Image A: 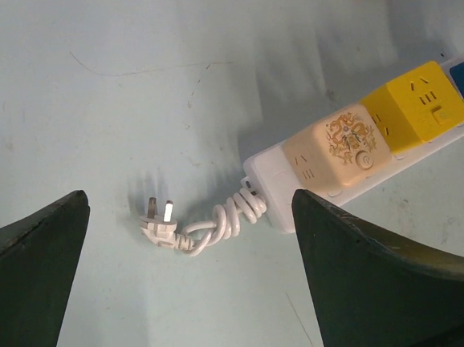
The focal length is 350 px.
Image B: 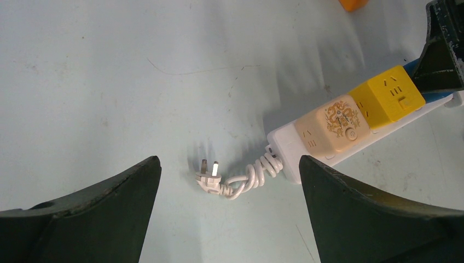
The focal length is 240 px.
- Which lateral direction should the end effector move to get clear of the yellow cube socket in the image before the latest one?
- left
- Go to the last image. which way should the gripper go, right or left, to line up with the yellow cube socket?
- right
